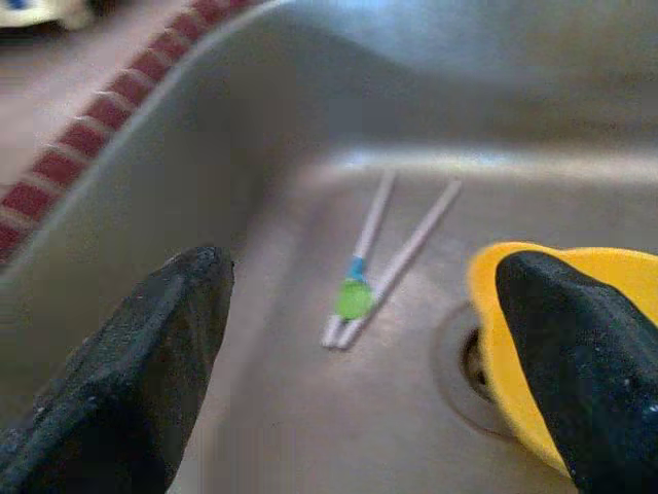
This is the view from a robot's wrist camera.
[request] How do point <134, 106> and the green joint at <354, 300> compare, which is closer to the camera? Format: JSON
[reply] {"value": "point <134, 106>"}
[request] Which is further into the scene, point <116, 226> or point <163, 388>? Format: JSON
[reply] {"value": "point <116, 226>"}
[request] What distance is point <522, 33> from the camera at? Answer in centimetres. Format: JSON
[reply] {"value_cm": 21.5}
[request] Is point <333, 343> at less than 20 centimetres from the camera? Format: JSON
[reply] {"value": false}
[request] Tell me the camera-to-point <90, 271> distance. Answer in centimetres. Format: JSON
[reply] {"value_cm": 20.7}
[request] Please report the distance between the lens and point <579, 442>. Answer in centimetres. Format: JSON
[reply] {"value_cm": 6.8}
